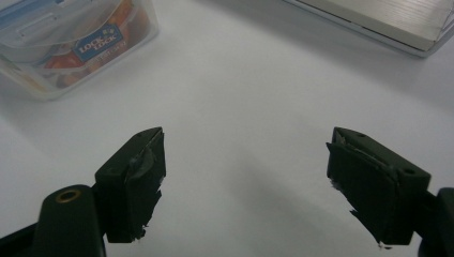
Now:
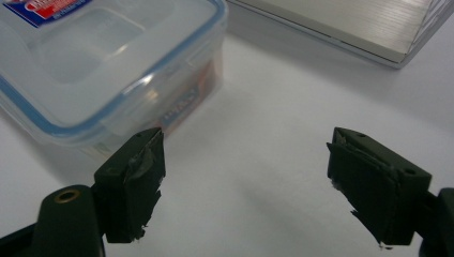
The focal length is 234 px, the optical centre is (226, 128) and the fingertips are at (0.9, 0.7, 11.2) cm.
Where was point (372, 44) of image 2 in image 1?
[396, 29]
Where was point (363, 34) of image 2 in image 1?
[387, 19]
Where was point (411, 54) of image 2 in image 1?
[441, 41]
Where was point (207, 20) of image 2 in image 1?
out of view
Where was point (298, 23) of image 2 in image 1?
[316, 6]
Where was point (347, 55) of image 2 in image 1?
[368, 41]
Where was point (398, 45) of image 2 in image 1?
[426, 31]
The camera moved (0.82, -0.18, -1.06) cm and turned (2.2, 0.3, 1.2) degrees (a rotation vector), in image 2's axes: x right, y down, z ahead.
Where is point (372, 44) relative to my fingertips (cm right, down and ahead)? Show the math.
Match in image 1: (396, 29)
Lens distortion: small
Without the rotation = (396, 29) rotated by (-2.2, -0.3, -1.2) degrees = (390, 36)
Shift in x = 390 − 372 = 18 px
Pixels from centre = 390 − 226 = 164 px
Depth = (focal length × move right − pixels from centre × move ahead) / shift = (234 × 0.82 − 164 × (-1.06)) / 18 = (191.88 − (-173.84)) / 18 = 365.72 / 18 = 20.3 cm
Right of the camera ≈ 12.8 cm
Down from the camera ≈ -7.4 cm
From the fingertips = (right, down, depth) − fingertips = (12.8, -7.4, 20.3) − (0.9, 0.7, 11.2) = (11.9, -8.1, 9.1) cm
Between the fingers? no
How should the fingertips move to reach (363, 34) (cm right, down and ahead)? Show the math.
Match in image 1: (387, 19)
Lens distortion: small
Without the rotation = (387, 19) rotated by (-2.2, -0.3, -1.2) degrees = (380, 27)
Shift in x = 380 − 363 = 17 px
Pixels from centre = 380 − 226 = 154 px
Depth = (focal length × move right − pixels from centre × move ahead) / shift = (234 × 0.82 − 154 × (-1.06)) / 17 = (191.88 − (-163.24)) / 17 = 355.12 / 17 = 20.9 cm
Right of the camera ≈ 12.4 cm
Down from the camera ≈ -8.5 cm
From the fingertips = (right, down, depth) − fingertips = (12.4, -8.5, 20.9) − (0.9, 0.7, 11.2) = (11.5, -9.2, 9.7) cm
Between the fingers? no
